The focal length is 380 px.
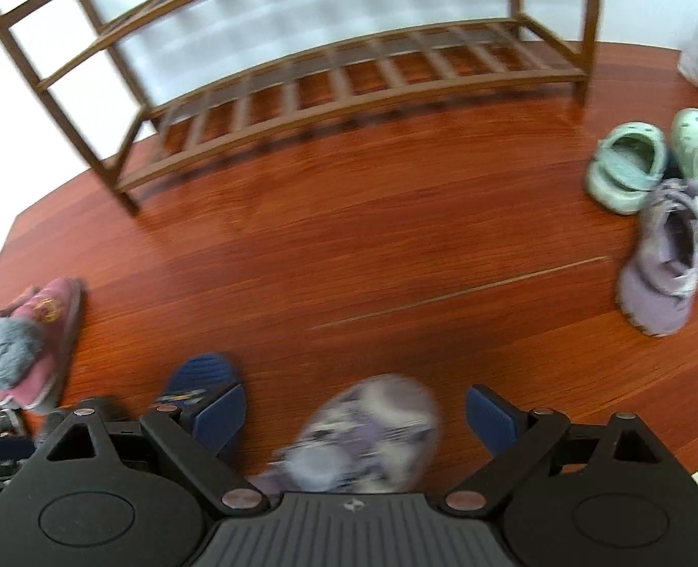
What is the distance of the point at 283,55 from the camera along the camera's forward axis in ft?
1.811

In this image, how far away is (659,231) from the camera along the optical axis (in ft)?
0.750

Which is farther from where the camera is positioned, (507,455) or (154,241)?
(154,241)

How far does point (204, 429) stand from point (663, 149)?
489 mm

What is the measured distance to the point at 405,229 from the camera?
0.370 meters

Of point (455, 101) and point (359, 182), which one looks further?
point (455, 101)

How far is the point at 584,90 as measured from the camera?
1.335ft

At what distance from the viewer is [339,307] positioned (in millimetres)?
338

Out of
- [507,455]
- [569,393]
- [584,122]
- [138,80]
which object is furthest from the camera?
[138,80]

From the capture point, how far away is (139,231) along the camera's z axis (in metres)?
0.466

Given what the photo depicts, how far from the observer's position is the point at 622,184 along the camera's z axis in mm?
302

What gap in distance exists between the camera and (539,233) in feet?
1.099

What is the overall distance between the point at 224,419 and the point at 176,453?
0.045 m

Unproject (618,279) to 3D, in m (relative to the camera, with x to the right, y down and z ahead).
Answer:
(0.243, -0.005, 0.279)

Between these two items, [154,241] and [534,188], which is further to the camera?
[154,241]

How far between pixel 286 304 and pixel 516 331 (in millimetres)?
206

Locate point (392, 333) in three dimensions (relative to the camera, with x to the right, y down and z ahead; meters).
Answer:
(0.036, 0.042, 0.314)

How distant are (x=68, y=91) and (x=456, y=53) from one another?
707 millimetres

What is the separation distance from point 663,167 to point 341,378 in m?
0.409

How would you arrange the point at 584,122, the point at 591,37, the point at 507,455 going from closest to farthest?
1. the point at 507,455
2. the point at 591,37
3. the point at 584,122

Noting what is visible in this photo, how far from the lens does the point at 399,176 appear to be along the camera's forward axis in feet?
1.350

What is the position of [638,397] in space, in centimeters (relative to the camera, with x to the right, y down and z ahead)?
(23.7, 9.1, 23.3)

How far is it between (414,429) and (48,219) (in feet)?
2.537
